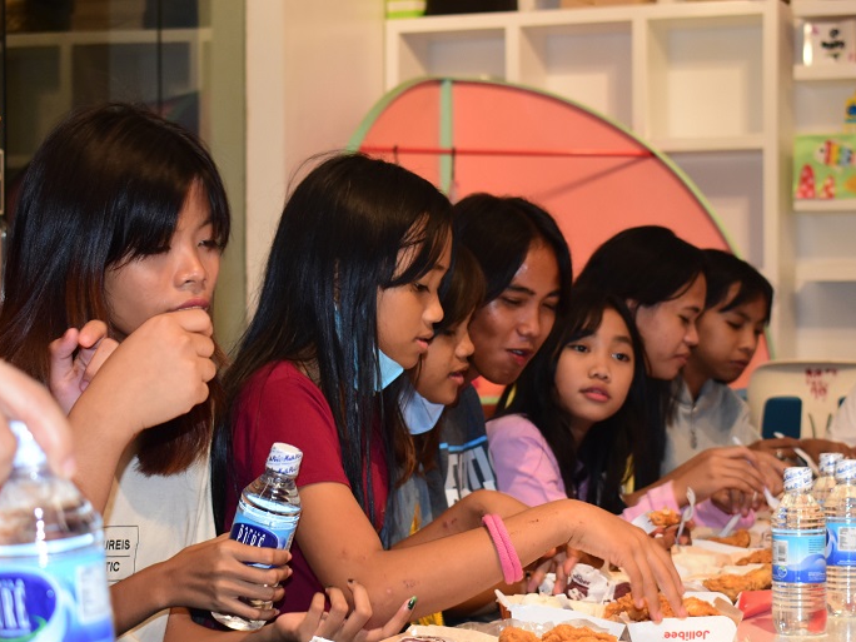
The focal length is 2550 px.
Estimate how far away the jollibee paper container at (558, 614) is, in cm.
292.8
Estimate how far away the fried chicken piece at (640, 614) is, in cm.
295.2
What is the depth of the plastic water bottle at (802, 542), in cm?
297.9
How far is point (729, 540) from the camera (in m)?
3.672
